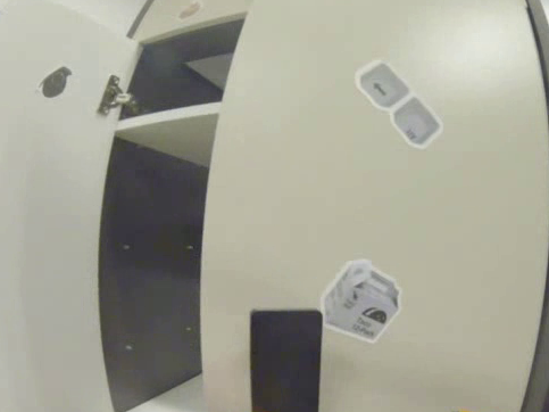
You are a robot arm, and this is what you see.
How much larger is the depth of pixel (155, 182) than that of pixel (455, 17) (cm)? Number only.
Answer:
29
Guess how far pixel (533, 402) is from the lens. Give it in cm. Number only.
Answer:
20
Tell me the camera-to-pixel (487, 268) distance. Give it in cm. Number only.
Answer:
22
